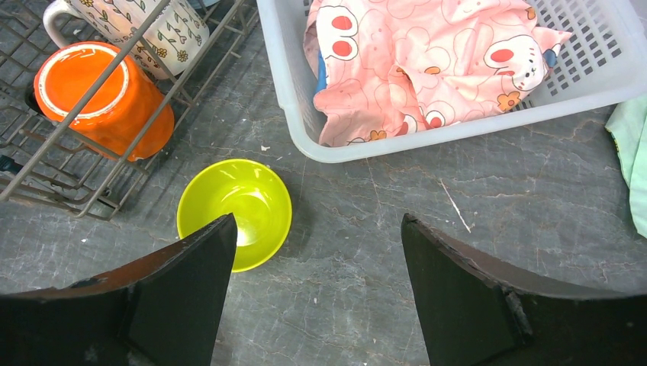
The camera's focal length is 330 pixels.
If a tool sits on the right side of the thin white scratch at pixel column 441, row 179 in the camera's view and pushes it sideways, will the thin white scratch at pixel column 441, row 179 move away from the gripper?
No
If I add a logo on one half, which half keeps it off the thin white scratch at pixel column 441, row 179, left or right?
Left
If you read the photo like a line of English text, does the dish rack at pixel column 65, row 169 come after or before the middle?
Before
